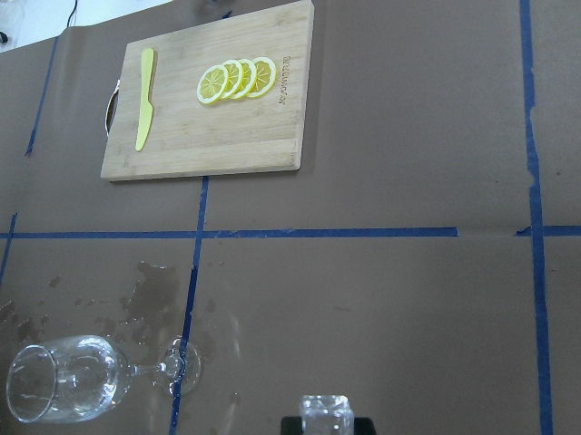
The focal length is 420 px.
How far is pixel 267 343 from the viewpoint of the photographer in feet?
1.597

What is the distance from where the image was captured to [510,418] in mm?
376

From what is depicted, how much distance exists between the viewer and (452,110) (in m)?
0.466

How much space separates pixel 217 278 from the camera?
1.757 feet

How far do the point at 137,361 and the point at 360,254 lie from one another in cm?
32.9

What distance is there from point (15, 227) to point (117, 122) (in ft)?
0.894

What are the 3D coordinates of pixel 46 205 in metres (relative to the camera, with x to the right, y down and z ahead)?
(-0.413, -0.018, 0.708)

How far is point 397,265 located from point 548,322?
0.146 metres

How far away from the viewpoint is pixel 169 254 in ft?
1.892

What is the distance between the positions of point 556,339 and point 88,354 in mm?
427

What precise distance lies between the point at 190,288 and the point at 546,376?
403 mm

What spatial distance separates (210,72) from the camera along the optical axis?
0.598 metres

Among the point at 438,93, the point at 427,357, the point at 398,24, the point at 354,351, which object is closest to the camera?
the point at 427,357

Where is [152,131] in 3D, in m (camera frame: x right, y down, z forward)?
(-0.207, -0.126, 0.624)

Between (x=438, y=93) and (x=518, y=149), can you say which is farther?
(x=438, y=93)

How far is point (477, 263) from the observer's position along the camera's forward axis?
419 millimetres

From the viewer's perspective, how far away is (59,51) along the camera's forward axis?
31.69 inches

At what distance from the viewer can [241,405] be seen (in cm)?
48.0

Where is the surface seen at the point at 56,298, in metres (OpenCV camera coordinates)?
(-0.361, 0.127, 0.644)

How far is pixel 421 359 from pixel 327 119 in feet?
0.982

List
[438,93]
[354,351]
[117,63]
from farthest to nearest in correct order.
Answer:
[117,63]
[438,93]
[354,351]

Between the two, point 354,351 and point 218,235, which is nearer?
point 354,351
